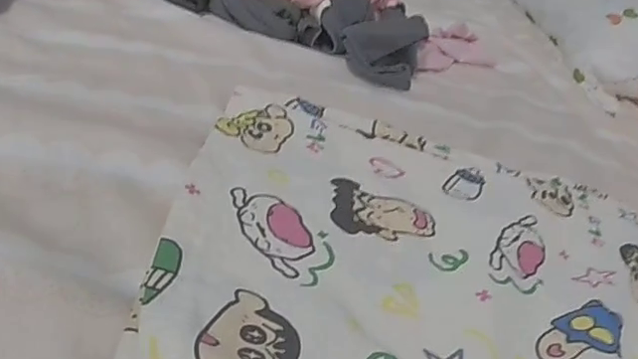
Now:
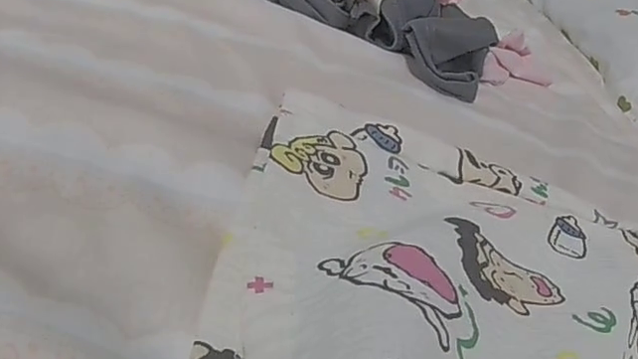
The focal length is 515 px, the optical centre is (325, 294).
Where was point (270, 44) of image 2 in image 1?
[226, 62]
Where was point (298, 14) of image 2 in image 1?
[252, 33]
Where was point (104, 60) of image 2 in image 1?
[93, 90]
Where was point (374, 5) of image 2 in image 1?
[315, 18]
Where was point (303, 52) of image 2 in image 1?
[253, 65]
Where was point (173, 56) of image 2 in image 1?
[146, 81]
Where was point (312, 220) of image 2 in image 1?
[238, 192]
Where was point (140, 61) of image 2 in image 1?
[120, 88]
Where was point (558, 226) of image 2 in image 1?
[459, 175]
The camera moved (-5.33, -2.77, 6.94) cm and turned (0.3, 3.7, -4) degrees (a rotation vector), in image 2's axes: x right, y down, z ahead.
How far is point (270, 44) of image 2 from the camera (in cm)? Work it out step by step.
In image 1: (226, 62)
Lens distortion: too large to triangulate
Depth by eye ≈ 29.4 cm
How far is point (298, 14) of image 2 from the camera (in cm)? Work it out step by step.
In image 1: (252, 33)
Lens distortion: too large to triangulate
Depth by eye ≈ 33.6 cm
